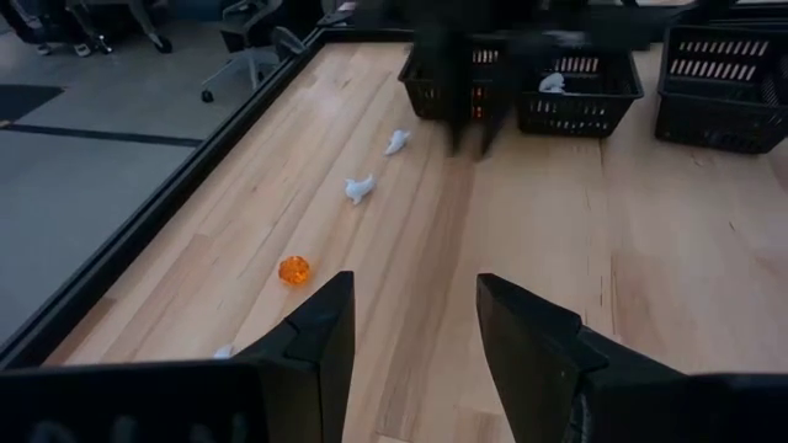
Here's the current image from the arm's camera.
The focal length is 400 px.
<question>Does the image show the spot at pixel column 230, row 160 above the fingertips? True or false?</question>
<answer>True.</answer>
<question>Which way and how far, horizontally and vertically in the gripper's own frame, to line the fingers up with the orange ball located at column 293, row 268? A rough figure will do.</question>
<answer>Go 9cm to the left and 8cm down.</answer>
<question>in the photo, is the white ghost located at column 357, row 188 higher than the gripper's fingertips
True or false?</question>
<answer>True.</answer>
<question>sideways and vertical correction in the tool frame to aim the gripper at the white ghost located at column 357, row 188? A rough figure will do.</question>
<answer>It's 5cm to the left and 4cm down.</answer>
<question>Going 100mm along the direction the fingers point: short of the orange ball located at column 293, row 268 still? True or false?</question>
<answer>true</answer>
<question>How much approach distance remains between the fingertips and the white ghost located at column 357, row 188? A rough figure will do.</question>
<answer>Looks like 26cm.</answer>
